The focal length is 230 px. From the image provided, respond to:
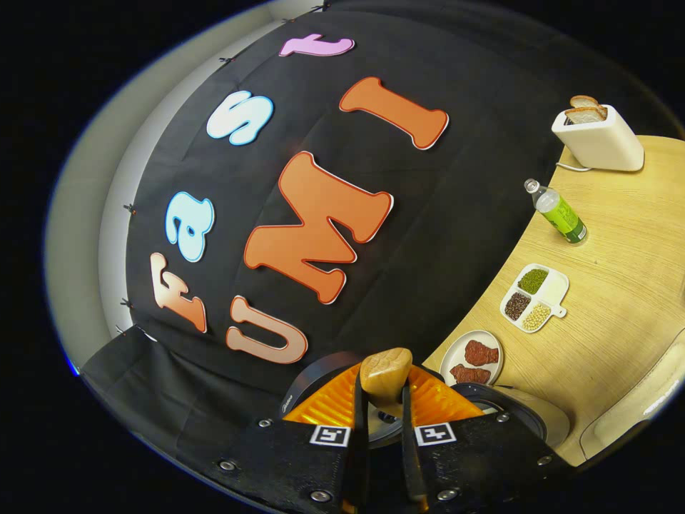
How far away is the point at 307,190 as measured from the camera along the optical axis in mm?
574

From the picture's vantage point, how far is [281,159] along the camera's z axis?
55.6cm

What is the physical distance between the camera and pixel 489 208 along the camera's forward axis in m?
0.55

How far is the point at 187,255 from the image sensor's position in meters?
0.67

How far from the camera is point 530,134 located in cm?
44.2

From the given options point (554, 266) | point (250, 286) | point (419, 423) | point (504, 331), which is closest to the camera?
point (419, 423)

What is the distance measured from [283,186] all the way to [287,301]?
1.246 ft

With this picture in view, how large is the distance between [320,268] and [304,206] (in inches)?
7.68

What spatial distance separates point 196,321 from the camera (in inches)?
29.88

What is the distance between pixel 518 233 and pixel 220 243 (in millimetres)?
927

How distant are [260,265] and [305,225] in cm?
19.4

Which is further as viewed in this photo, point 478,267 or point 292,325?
point 292,325

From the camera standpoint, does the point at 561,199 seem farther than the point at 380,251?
No

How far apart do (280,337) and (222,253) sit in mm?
373

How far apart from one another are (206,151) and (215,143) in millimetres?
42

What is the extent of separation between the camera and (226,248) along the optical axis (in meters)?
0.65

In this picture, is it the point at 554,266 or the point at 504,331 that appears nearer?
the point at 554,266

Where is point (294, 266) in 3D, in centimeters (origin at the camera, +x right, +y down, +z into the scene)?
(-13.7, 3.0, 64.1)

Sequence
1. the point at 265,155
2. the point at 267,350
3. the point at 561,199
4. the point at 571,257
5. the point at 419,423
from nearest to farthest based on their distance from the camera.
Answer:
1. the point at 419,423
2. the point at 561,199
3. the point at 571,257
4. the point at 265,155
5. the point at 267,350

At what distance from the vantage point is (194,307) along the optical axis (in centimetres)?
73.5

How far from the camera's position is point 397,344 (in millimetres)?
714

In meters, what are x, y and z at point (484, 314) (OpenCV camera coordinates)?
(0.408, 0.192, 0.554)

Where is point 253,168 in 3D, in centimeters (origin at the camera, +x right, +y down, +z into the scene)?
(-26.0, -28.0, 56.8)
